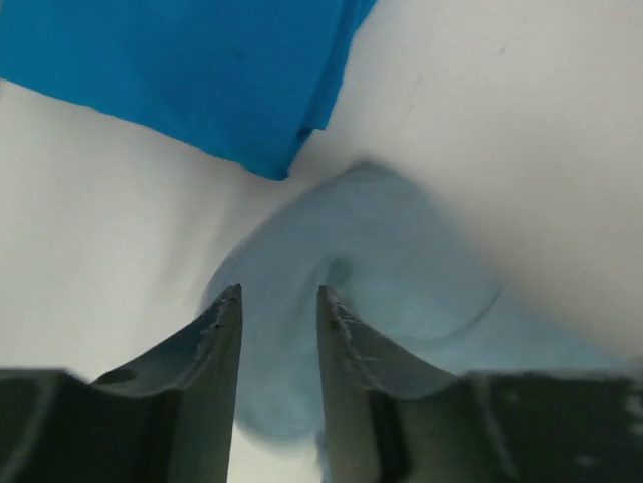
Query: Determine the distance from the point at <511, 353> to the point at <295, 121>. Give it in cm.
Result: Approximately 20.2 centimetres.
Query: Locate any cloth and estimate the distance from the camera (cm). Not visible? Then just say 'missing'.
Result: <377, 262>, 28.9 centimetres
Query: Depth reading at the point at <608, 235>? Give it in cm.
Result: Approximately 28.8 centimetres.
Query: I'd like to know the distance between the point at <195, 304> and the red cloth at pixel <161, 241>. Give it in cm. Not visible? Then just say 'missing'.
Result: missing
